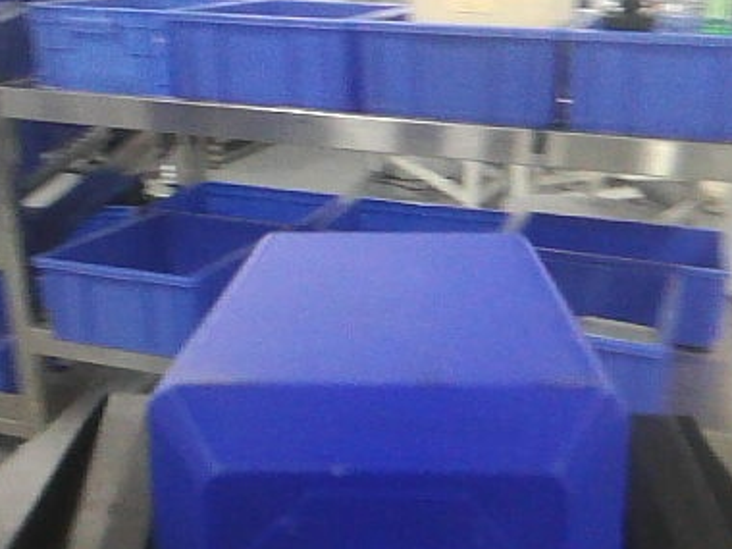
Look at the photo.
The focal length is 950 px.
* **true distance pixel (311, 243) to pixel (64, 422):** 4.2 centimeters.
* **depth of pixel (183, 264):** 223.7 centimeters.
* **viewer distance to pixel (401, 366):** 9.0 centimeters.
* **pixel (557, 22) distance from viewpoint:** 164.0 centimeters.
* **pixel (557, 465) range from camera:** 8.0 centimeters.
